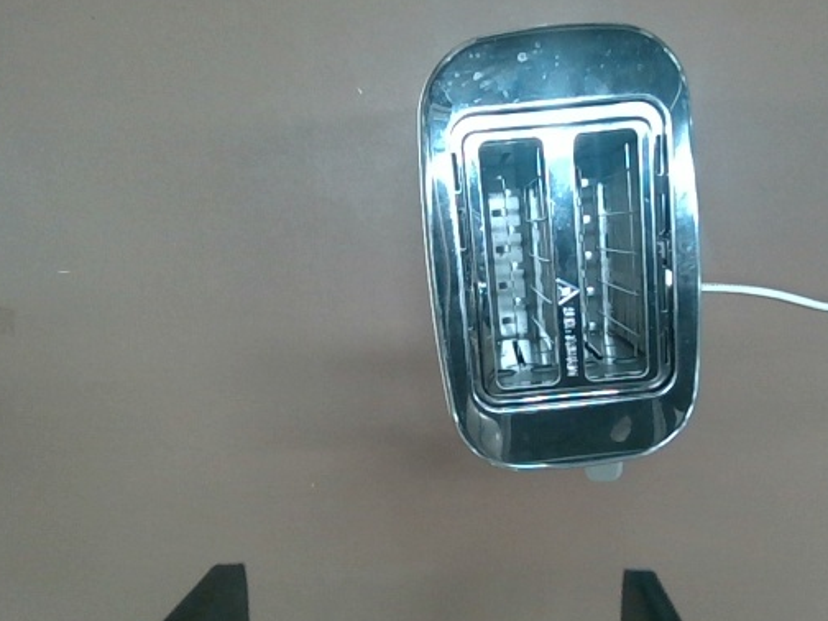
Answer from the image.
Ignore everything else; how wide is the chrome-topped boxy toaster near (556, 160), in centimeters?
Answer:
Approx. 15.2 cm
